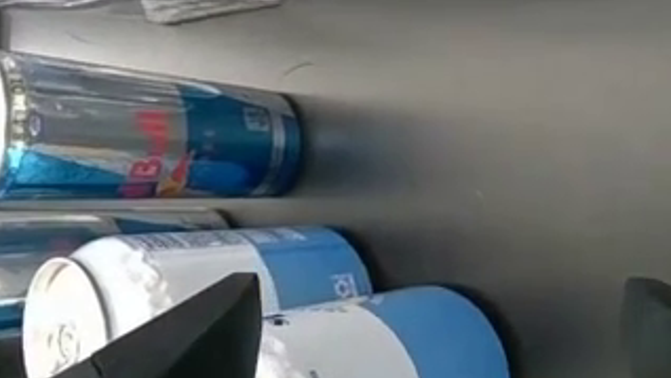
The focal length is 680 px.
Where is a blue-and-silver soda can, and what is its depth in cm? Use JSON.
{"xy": [64, 129], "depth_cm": 23.6}
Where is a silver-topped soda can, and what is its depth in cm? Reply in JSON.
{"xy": [102, 290], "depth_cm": 21.5}
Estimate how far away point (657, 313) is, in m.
0.093
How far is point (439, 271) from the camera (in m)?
0.274
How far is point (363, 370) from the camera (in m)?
0.195
